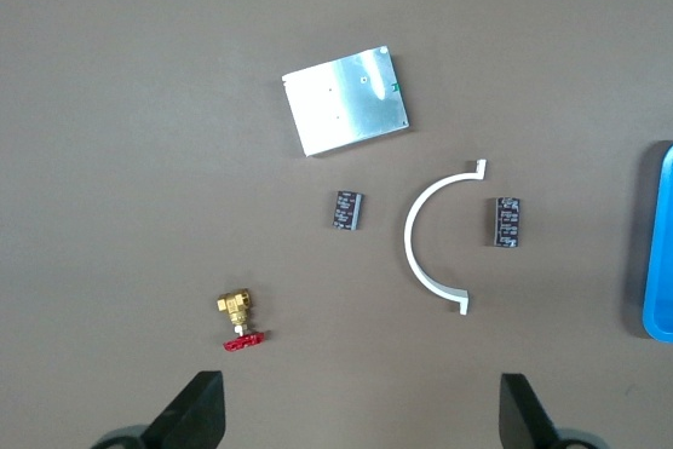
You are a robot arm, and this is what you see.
The silver metal plate sits 22 inches from the camera.
The silver metal plate measures 5 inches across.
